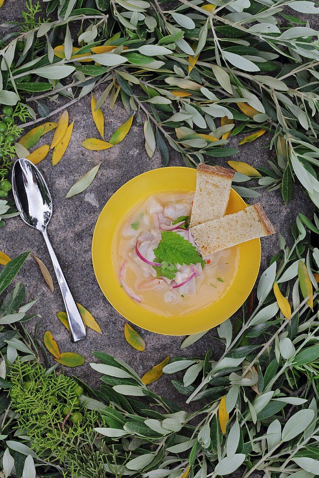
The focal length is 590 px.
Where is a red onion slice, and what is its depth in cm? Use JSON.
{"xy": [125, 285], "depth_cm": 61.2}
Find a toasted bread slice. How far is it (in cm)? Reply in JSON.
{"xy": [232, 229], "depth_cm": 59.6}
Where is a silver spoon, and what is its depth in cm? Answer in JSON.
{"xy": [39, 220], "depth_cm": 62.4}
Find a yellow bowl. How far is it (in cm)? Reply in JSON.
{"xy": [112, 278], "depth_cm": 60.8}
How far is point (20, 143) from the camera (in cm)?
62.3
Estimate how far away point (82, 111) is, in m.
0.634
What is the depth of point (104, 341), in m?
0.632
